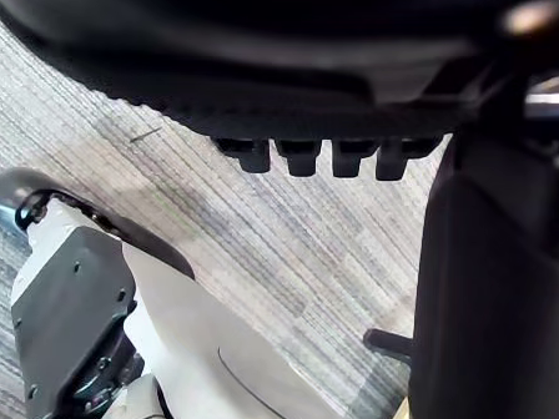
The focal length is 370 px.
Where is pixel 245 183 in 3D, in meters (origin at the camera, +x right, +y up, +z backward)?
(-0.042, 0.031, -0.464)

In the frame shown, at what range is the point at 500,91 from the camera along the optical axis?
0.048m

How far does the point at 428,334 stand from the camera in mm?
59

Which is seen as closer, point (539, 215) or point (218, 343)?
point (539, 215)

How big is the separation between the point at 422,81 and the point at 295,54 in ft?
0.058

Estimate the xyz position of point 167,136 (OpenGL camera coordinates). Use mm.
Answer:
(-123, 81, -437)

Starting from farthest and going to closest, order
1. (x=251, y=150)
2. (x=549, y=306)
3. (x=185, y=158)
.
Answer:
(x=185, y=158) > (x=251, y=150) > (x=549, y=306)

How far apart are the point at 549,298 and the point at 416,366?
3.0 centimetres

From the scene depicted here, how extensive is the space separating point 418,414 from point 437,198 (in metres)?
0.037

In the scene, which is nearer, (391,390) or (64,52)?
(64,52)

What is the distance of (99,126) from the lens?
0.417 metres

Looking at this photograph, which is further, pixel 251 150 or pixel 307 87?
pixel 251 150

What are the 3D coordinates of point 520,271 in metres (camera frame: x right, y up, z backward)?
(0.030, -0.008, -0.043)

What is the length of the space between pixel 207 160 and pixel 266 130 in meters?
0.391

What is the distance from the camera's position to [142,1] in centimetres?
4.7

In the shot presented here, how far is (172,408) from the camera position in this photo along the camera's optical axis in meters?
0.117

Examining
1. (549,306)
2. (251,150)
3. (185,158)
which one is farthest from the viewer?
(185,158)

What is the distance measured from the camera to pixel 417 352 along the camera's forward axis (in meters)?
0.064

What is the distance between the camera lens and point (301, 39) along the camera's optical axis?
4.7 cm

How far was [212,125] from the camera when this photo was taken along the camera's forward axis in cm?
7.1

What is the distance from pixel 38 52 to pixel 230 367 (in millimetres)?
106

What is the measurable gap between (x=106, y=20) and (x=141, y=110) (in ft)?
1.341

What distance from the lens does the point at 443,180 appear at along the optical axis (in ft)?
0.191
